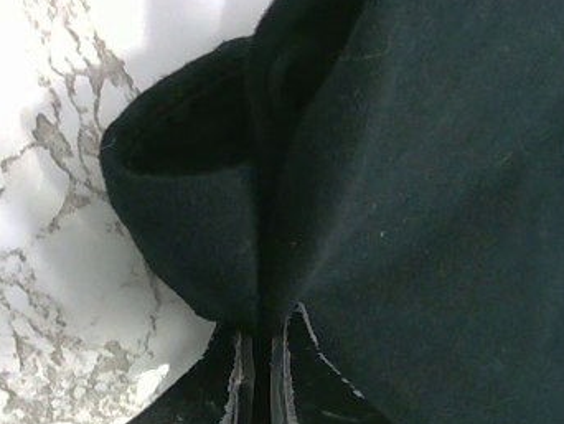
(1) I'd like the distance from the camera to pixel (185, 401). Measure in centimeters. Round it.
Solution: 9
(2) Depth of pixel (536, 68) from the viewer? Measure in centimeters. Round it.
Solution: 16
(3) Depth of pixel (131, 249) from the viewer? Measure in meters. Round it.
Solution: 0.13
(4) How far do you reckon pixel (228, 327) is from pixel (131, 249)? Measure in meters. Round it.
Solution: 0.03
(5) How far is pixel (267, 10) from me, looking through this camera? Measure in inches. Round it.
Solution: 5
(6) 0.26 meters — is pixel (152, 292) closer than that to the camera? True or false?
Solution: True
